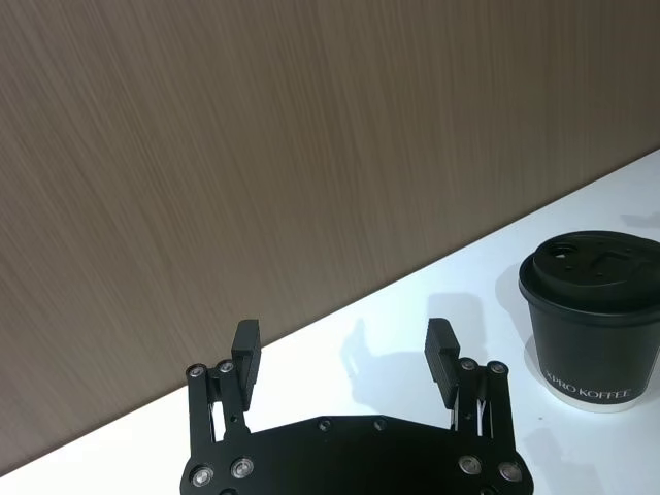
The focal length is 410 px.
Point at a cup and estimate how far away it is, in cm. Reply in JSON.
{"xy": [590, 284], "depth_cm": 23.0}
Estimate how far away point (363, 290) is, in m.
0.472
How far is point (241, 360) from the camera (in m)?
0.160
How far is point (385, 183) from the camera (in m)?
0.439
